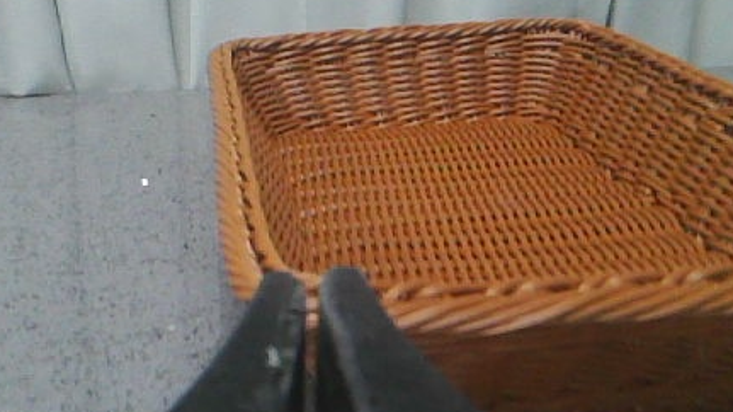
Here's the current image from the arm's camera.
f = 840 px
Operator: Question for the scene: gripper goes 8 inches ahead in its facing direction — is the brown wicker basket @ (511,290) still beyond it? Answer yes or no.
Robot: no
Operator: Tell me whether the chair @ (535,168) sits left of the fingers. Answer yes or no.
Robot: no chair in view
